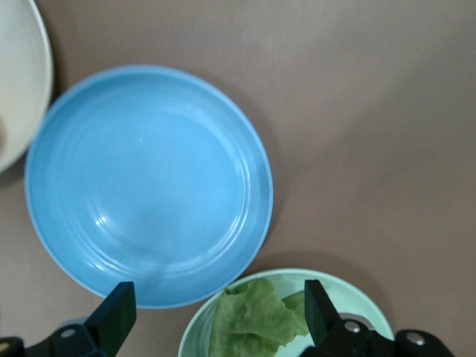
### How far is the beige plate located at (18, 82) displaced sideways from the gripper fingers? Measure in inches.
6.5 to the left

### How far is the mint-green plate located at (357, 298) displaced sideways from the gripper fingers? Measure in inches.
4.4 to the right

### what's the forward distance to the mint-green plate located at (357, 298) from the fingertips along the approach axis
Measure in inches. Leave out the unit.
2.9

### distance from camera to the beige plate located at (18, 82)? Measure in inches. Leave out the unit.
9.0

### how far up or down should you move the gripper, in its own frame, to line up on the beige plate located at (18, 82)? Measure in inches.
5.1 up

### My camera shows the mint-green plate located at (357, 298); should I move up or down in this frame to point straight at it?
down

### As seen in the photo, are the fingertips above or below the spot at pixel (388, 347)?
above

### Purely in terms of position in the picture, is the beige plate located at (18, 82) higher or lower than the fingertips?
higher

